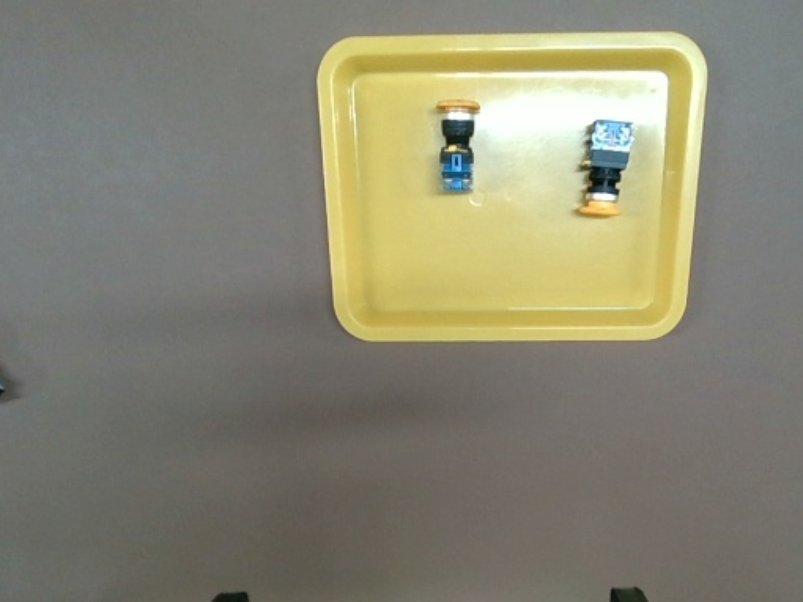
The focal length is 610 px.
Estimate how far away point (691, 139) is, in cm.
52.7
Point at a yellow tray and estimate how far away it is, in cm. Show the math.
Location: (496, 262)
Endpoints: (326, 186), (696, 186)
Size in pixels = 696 - 326 = 370 px
Actual size: about 33.1 cm
Distance from the camera = focal length * actual size / size in pixels = 610 * 33.1 / 370 = 54.6 cm
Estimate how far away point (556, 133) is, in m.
0.552
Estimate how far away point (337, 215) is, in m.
0.559
